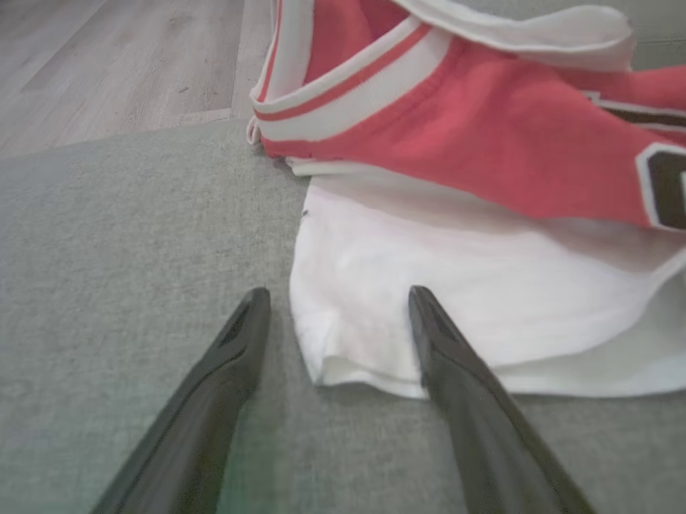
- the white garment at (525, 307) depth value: 3.9 in.
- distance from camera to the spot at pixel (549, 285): 4.0 in.
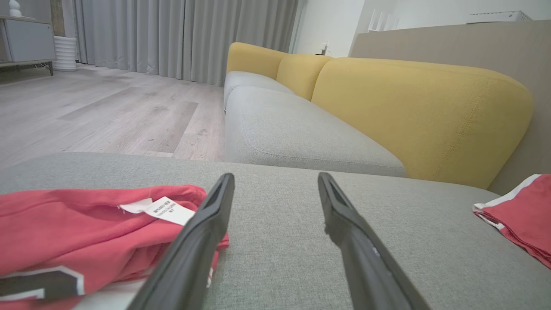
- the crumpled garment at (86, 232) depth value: 5.2 in.
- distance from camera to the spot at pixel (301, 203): 11.2 in.
